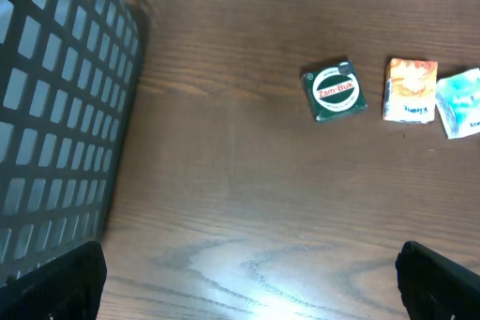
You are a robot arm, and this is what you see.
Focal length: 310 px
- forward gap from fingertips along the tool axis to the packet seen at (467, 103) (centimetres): 27
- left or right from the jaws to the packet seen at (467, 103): right
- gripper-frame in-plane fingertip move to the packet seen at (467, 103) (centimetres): right: 26, then down: 3
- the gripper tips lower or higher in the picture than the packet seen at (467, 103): lower
